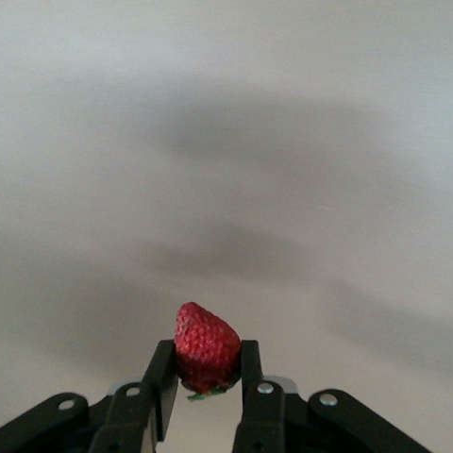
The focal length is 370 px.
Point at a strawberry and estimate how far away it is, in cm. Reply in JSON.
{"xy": [207, 344], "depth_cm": 14.0}
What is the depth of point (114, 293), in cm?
29.3
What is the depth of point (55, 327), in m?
0.324
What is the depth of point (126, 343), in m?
0.302
